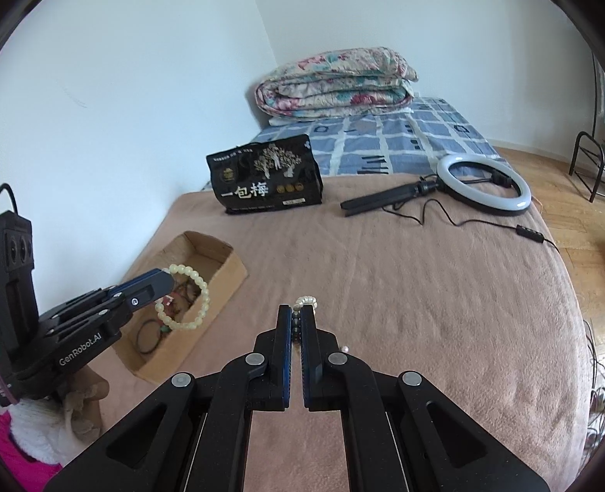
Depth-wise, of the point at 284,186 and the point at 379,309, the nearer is the point at 379,309.
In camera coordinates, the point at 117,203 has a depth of 18.6 inches.
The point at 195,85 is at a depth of 26.1 inches.
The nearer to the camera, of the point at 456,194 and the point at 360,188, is the point at 456,194.
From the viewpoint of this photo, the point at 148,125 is 20.7 inches away.
